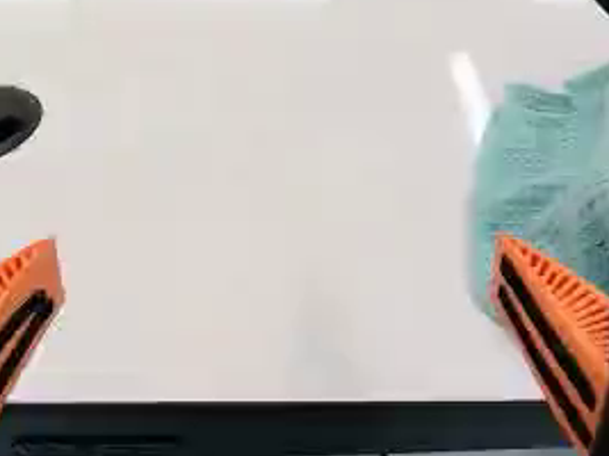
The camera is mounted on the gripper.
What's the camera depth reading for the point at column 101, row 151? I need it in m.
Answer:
0.334 m
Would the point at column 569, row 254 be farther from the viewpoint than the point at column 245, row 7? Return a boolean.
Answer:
False
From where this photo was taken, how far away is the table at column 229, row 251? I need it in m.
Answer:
0.288 m
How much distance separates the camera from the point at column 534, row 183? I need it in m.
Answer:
0.315 m
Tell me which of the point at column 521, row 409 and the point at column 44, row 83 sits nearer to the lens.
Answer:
The point at column 521, row 409
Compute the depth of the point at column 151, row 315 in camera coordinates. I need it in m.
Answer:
0.261 m
